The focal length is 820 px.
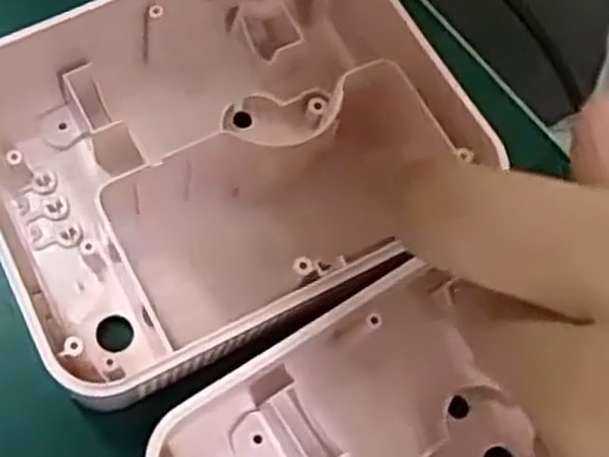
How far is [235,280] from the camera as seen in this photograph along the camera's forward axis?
9.31 inches

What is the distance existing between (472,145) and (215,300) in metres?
0.081

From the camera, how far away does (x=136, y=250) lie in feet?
0.772

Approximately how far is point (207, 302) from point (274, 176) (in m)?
0.041

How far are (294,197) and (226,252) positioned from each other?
0.083 ft

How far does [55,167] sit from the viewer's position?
235mm

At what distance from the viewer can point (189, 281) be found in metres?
0.235

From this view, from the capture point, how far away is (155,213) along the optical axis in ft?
0.780

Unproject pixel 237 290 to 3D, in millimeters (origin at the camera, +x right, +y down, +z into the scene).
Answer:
(-20, 18, 236)

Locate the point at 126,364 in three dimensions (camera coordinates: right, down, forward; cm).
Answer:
(-4.9, 3.7, 22.4)

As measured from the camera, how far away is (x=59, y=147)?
239 millimetres

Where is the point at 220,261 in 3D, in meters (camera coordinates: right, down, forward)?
(-0.025, 0.009, 0.238)

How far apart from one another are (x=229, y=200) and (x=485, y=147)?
71 mm

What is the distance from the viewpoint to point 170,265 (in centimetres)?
23.6

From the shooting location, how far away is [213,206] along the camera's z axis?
240 millimetres

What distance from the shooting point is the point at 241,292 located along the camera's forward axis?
0.773ft
